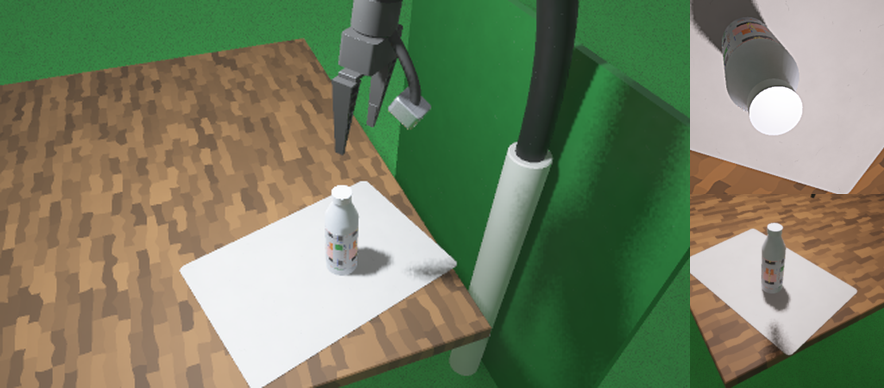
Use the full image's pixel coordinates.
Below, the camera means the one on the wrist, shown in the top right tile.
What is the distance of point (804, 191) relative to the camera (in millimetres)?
409

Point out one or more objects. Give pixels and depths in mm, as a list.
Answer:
- bottle (762,72): 176 mm

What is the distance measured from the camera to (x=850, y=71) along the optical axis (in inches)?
13.64

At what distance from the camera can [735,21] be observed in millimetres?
287

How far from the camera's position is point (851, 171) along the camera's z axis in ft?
1.348

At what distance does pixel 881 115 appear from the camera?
0.381 metres
